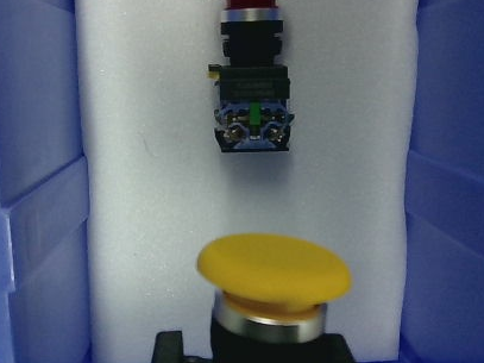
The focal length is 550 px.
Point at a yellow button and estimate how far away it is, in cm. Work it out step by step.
Location: (289, 274)
Endpoints: (205, 247), (344, 292)
Span in pixels = √((344 - 205)² + (292 - 247)²) = 146 px
Physical span ≈ 4.1 cm
Depth = focal length × physical span / span in pixels = 550 × 4.1 / 146 = 15.4 cm
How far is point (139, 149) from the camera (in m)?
0.288
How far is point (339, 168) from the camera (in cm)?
29.0
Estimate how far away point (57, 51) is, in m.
0.249
